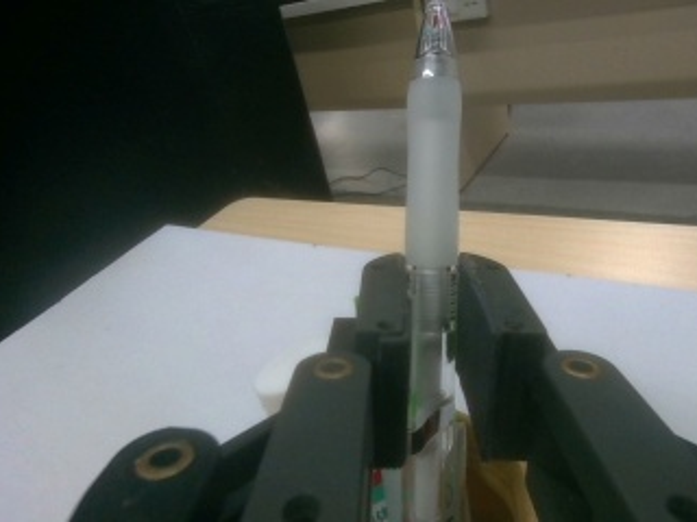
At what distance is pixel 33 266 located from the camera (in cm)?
78.7

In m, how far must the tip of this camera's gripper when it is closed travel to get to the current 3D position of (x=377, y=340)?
0.042

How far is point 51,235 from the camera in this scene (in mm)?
801

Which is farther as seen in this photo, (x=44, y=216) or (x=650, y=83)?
(x=650, y=83)

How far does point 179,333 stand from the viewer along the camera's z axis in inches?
13.31

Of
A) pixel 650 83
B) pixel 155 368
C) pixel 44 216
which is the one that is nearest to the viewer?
pixel 155 368

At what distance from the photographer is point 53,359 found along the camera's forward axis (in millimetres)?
351

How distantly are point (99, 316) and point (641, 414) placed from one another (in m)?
0.402

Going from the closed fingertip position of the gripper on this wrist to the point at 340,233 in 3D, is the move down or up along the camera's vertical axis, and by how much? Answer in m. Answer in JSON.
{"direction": "up", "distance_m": 0.031}

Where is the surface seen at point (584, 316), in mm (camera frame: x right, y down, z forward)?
(131, 31, 251)

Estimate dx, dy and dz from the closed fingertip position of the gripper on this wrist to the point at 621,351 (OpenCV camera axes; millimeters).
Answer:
(119, 39, 115)

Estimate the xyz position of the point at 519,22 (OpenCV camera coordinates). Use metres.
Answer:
(0.483, -0.673, 1.292)

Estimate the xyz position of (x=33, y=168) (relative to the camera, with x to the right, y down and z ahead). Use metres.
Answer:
(-0.485, -0.144, 0.774)

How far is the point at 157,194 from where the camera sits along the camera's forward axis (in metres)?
0.947

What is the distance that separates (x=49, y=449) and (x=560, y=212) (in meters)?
1.530

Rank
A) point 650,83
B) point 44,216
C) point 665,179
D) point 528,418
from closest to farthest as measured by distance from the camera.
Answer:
point 528,418, point 44,216, point 650,83, point 665,179

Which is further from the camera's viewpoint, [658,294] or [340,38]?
[340,38]

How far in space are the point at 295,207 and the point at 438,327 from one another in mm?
433

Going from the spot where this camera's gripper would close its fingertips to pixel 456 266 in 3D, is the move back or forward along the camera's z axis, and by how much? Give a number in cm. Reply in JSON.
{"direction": "back", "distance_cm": 2.6}

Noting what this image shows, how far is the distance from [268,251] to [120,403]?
0.523 ft

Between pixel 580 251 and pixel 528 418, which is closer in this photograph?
pixel 528 418

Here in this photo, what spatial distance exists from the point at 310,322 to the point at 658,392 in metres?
0.199

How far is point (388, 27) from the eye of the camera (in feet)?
4.920

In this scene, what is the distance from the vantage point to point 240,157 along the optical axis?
3.630 feet

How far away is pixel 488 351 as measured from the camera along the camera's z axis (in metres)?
0.071

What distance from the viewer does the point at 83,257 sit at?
2.770 ft

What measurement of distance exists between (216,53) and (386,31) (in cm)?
69.4
